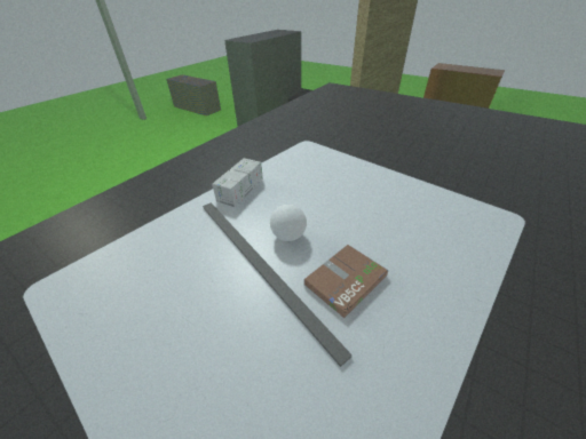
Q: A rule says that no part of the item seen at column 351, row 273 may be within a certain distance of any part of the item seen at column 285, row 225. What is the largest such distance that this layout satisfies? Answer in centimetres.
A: Approximately 4.3 centimeters
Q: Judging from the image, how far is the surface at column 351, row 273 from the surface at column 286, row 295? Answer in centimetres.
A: Approximately 6.9 centimeters
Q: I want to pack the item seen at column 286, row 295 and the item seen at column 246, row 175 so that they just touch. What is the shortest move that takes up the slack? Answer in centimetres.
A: Approximately 0.8 centimeters
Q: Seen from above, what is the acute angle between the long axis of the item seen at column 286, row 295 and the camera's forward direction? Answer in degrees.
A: Approximately 37°
